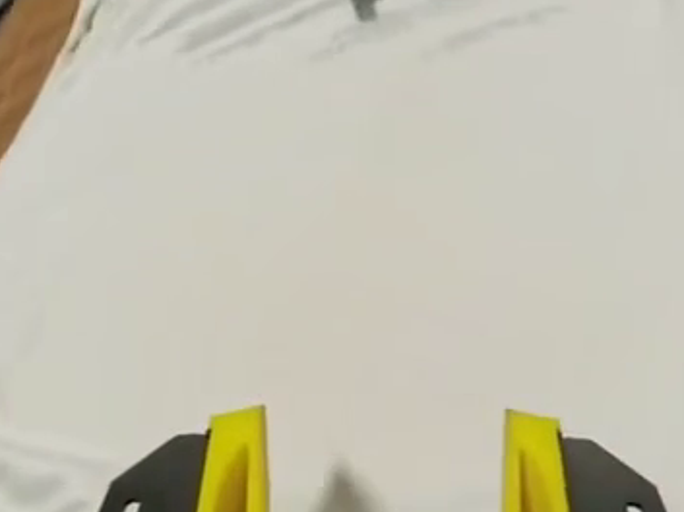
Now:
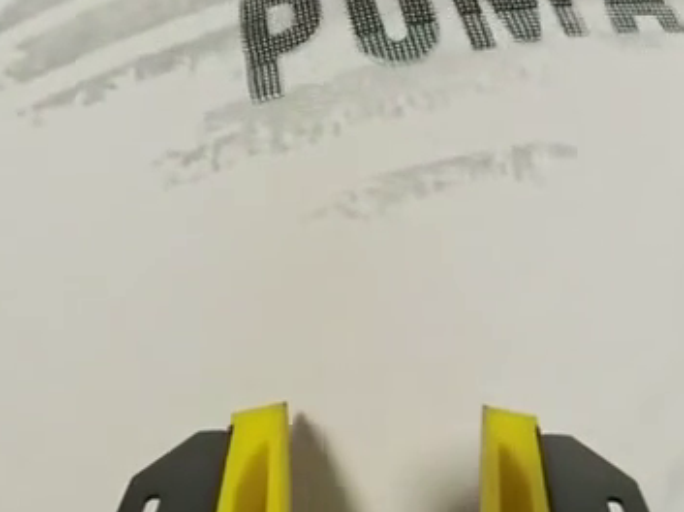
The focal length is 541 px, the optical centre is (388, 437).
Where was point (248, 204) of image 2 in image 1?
[367, 71]
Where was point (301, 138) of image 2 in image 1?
[396, 36]
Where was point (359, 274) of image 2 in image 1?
[446, 87]
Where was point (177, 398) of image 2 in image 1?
[326, 172]
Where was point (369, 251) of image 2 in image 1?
[450, 76]
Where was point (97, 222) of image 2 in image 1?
[260, 101]
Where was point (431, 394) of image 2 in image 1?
[506, 135]
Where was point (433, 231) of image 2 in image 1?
[490, 61]
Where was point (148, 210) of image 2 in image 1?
[296, 87]
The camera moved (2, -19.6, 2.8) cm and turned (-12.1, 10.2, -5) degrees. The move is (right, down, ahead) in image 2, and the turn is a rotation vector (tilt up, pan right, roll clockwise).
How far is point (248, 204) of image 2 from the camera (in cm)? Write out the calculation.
In image 1: (367, 71)
Lens distortion: too large to triangulate
Depth: about 21.5 cm
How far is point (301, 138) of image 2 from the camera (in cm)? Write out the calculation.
In image 1: (396, 36)
Lens distortion: too large to triangulate
Depth: about 21.4 cm
